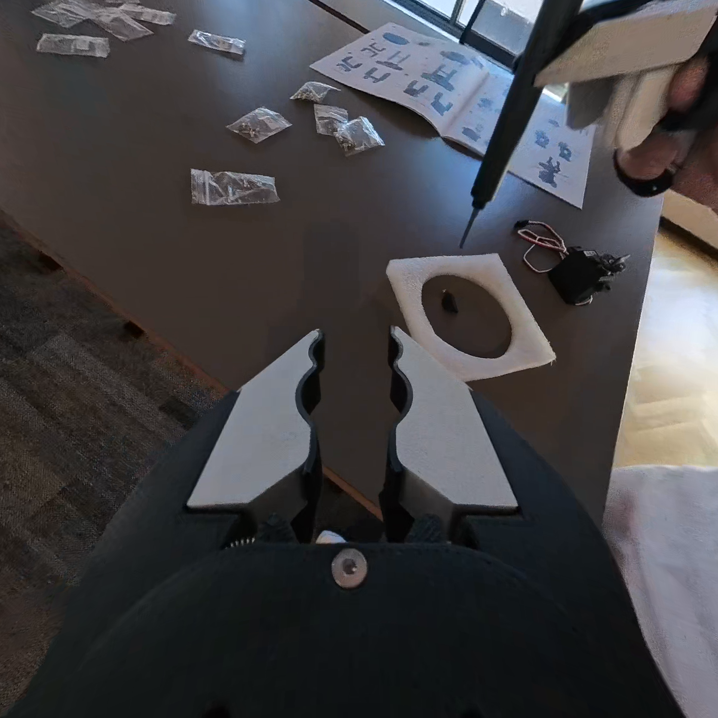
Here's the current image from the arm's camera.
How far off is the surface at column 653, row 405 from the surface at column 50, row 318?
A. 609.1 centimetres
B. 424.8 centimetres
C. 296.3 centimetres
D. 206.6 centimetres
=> C
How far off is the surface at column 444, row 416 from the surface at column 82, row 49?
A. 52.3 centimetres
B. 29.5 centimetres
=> A
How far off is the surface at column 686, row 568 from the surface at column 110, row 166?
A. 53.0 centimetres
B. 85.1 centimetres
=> A
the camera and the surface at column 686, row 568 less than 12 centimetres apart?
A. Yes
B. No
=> B
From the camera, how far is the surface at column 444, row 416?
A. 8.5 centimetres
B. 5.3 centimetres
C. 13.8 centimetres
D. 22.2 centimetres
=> A
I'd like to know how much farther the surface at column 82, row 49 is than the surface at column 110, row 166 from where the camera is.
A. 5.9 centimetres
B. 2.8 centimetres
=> A
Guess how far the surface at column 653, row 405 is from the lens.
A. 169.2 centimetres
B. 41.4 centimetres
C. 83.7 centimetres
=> A
